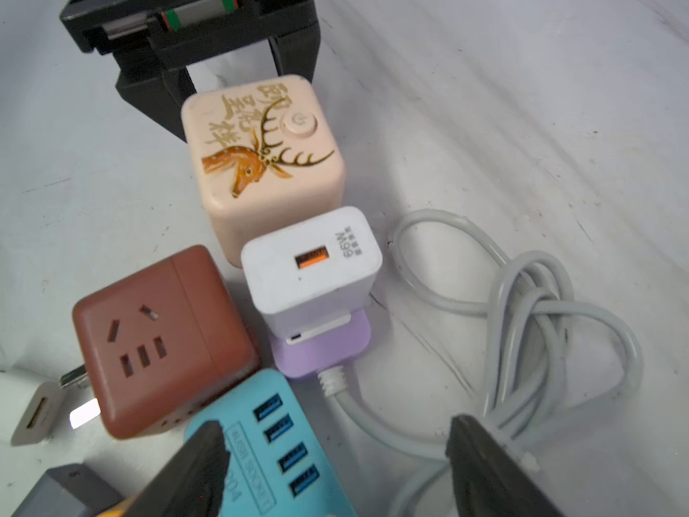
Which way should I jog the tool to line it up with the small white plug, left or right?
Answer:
left
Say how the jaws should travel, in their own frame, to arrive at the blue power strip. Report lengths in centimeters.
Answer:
3 cm left, 6 cm down and 3 cm forward
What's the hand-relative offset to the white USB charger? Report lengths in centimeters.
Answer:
1 cm left, 2 cm up and 6 cm forward
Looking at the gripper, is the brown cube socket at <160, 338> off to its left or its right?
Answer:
left
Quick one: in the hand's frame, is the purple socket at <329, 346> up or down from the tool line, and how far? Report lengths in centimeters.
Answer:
3 cm down
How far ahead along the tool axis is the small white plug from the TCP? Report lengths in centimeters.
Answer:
approximately 4 cm
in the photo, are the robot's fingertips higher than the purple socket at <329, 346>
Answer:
no
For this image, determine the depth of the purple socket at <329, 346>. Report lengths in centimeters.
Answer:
approximately 17 cm
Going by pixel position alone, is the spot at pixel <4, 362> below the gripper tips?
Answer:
no
